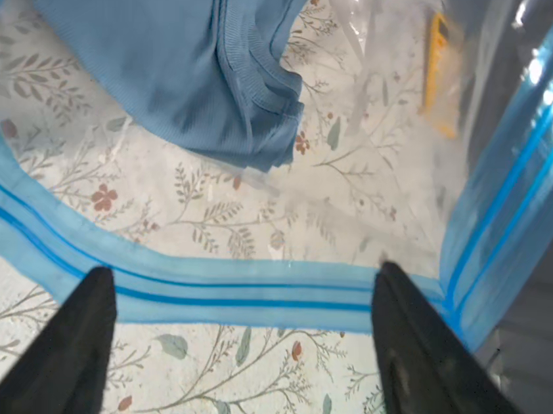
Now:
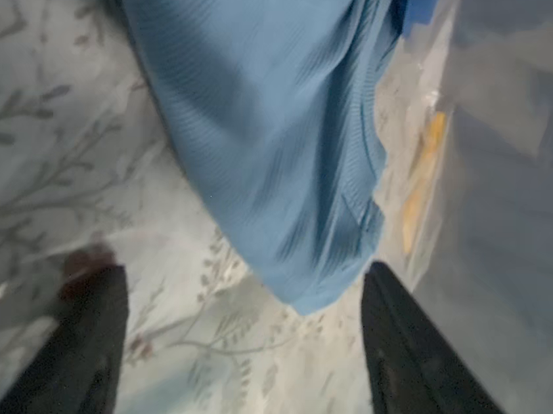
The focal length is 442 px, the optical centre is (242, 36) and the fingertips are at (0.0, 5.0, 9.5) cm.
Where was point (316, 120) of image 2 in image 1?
[215, 76]
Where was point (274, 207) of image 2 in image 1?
[199, 123]
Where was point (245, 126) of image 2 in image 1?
[159, 100]
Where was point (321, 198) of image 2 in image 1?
[235, 108]
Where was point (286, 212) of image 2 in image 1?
[212, 122]
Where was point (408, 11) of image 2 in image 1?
out of view
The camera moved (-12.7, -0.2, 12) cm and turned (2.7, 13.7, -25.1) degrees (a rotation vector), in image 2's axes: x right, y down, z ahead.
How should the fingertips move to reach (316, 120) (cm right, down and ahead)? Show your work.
Same point in image 1: (215, 76)
Lens distortion: small
Without the rotation = (215, 76) rotated by (-2.7, -13.7, 25.1) degrees = (88, 59)
Parallax in x = 88 - 316 = -228 px
Pixels from centre = 88 - 242 = -154 px
Depth = (focal length * move right - pixels from centre * move ahead) / parallax = (442 * (-12.7) - (-154) * 12) / (-228) = (-5613.4 - (-1848)) / (-228) = -3765.4 / (-228) = 16.5 cm
Right of the camera ~ 2.8 cm
Down from the camera ~ 2.9 cm
Offset = (right, down, depth) - fingertips = (2.8, 2.9, 16.5) - (0.0, 5.0, 9.5) = (2.8, -2.1, 7.0) cm
Between the fingers? no
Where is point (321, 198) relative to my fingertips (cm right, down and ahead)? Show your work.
Same point in image 1: (235, 108)
Lens distortion: small
Without the rotation = (235, 108) rotated by (-2.7, -13.7, 25.1) degrees = (93, 98)
Parallax in x = 93 - 321 = -228 px
Pixels from centre = 93 - 242 = -149 px
Depth = (focal length * move right - pixels from centre * move ahead) / parallax = (442 * (-12.7) - (-149) * 12) / (-228) = (-5613.4 - (-1788)) / (-228) = -3825.4 / (-228) = 16.8 cm
Right of the camera ~ 3.0 cm
Down from the camera ~ 5.8 cm
Offset = (right, down, depth) - fingertips = (3.0, 5.8, 16.8) - (0.0, 5.0, 9.5) = (3.0, 0.8, 7.3) cm
Between the fingers? no
